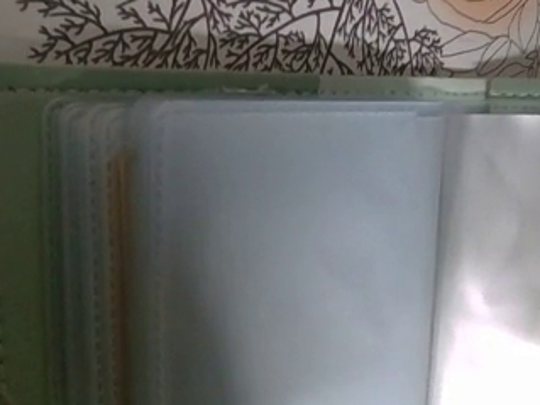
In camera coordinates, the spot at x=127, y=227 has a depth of 8.9 centimetres.
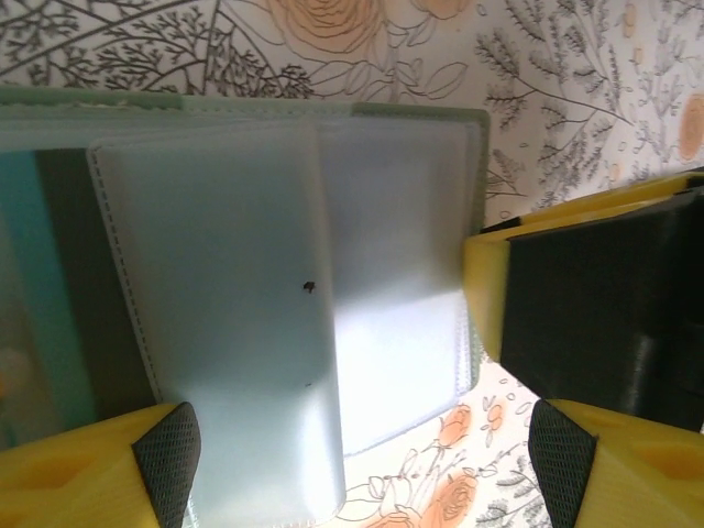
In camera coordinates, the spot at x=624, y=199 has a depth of 12.3 centimetres.
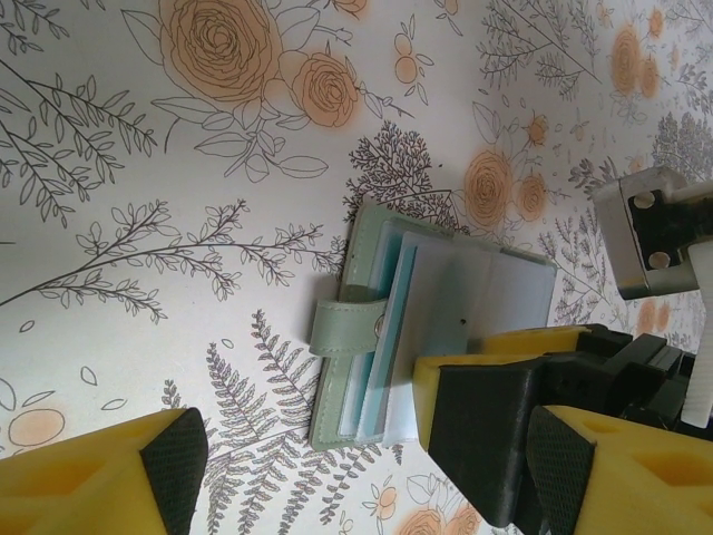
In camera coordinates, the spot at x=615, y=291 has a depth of 33.9 centimetres.
